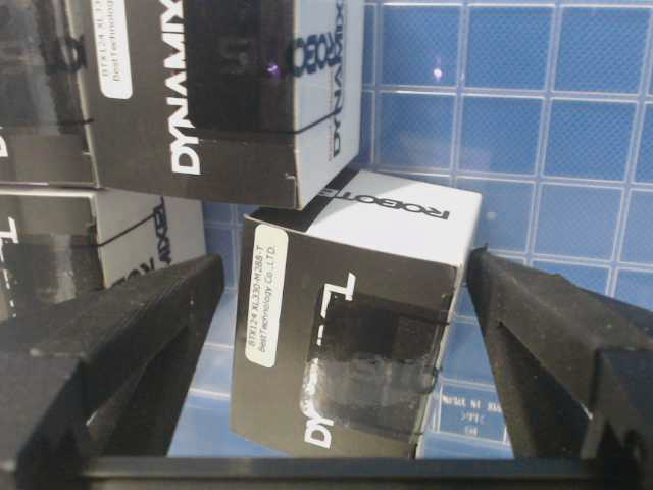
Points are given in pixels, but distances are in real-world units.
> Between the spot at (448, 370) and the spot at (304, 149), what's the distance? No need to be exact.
About 10 centimetres
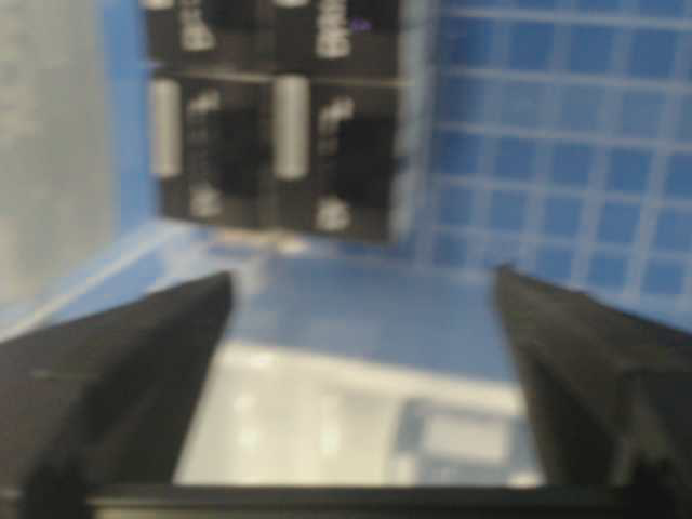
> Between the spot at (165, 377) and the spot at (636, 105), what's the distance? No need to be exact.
About 22 centimetres
